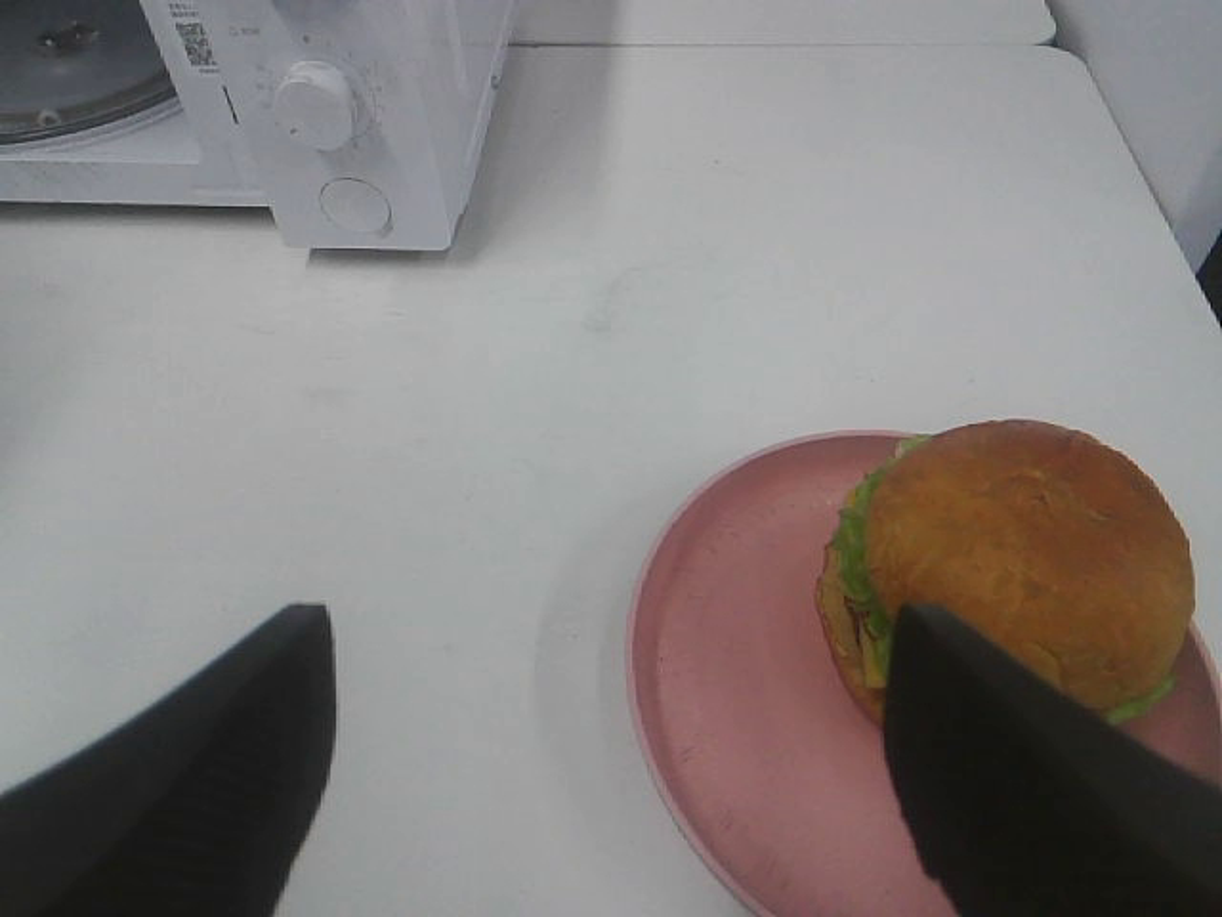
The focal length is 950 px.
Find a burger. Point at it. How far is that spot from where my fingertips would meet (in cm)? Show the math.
Where the fingertips would meet: pixel (612, 670), depth ≈ 12.0 cm
Burger: pixel (1012, 562), depth ≈ 29.6 cm
Ahead = object depth - fingertip depth = 29.6 - 12.0 = 17.6 cm
Right of the fingertips ≈ 12.4 cm
Down from the fingertips ≈ 1.2 cm
Total distance = sqrt(ahead^2 + right^2 + down^2) = sqrt(17.6^2 + 12.4^2 + 1.2^2) = 21.6 cm
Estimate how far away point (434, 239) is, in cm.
51.6
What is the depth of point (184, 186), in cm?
50.0
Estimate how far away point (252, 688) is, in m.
0.093
